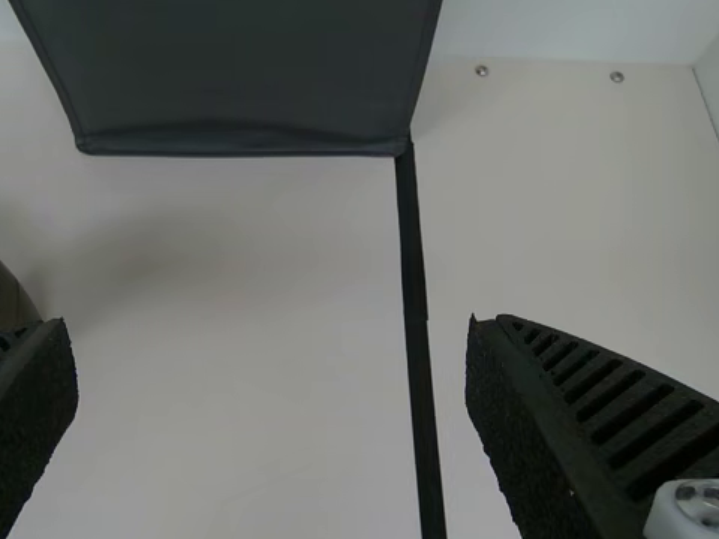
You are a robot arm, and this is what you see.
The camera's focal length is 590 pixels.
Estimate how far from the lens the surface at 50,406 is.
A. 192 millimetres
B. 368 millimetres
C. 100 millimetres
C. 100 millimetres
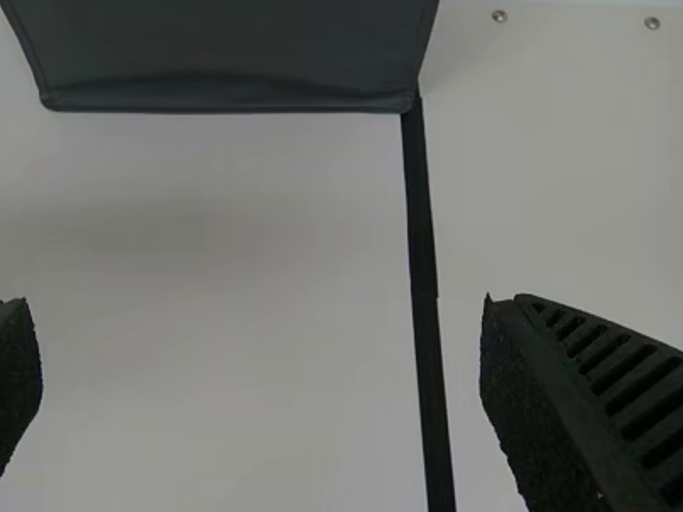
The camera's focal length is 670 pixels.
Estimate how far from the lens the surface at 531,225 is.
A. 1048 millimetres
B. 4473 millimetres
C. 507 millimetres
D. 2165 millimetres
C. 507 millimetres
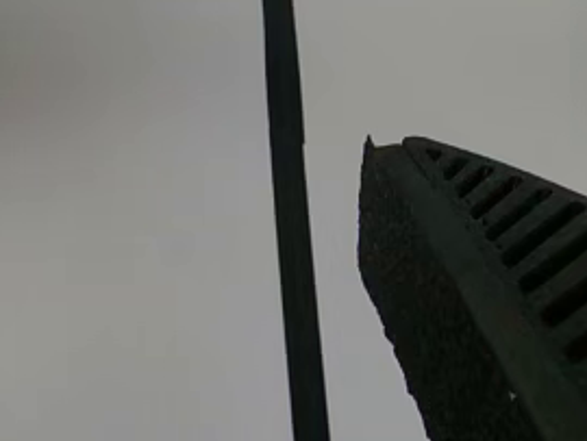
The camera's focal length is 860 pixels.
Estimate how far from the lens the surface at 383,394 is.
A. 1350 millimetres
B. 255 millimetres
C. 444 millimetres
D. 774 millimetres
C. 444 millimetres
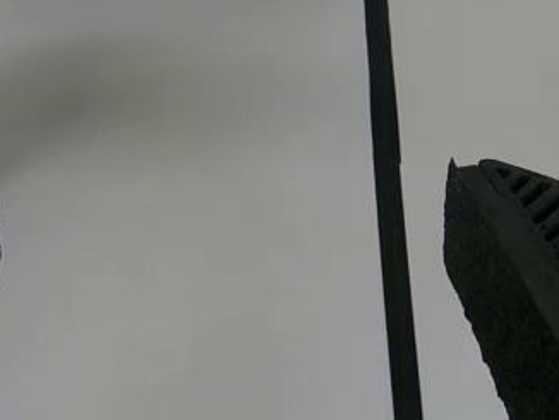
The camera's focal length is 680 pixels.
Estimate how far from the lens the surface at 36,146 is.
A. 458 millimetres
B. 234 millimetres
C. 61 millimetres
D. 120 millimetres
A. 458 millimetres
